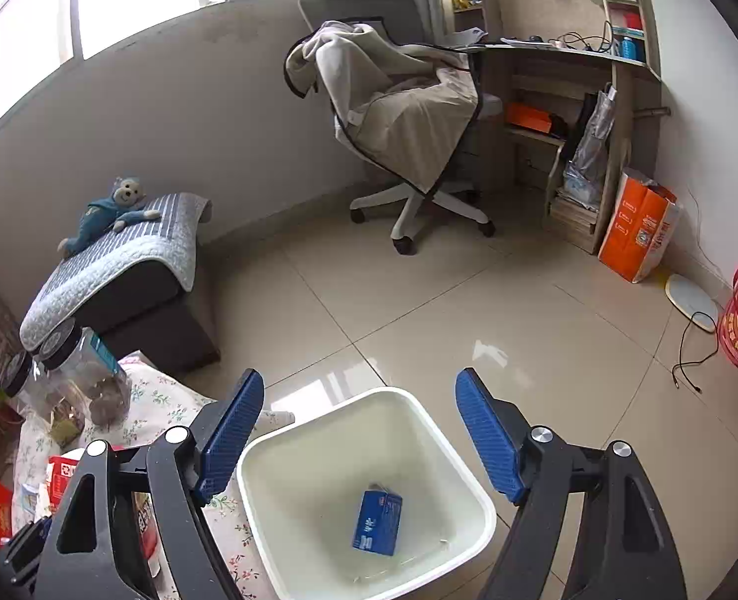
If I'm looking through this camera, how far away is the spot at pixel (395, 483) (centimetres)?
43.7 cm
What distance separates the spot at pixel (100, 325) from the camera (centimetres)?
50.3 cm
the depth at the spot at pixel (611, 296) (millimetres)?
730 mm
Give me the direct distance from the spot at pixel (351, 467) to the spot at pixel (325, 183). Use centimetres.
118.5 cm
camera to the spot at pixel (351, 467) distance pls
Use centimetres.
39.4 cm
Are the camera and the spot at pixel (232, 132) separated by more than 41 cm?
Yes
